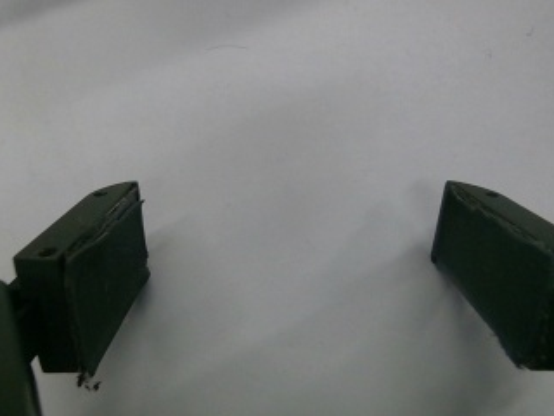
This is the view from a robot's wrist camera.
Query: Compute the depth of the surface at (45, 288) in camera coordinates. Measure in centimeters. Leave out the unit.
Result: 6.1
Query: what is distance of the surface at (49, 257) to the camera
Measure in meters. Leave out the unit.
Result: 0.060
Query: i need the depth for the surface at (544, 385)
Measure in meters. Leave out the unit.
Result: 0.087
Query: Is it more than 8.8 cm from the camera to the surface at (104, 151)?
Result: Yes
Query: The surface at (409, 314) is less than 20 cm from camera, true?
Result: Yes
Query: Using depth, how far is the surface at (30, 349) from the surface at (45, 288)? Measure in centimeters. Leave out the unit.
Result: 1.1
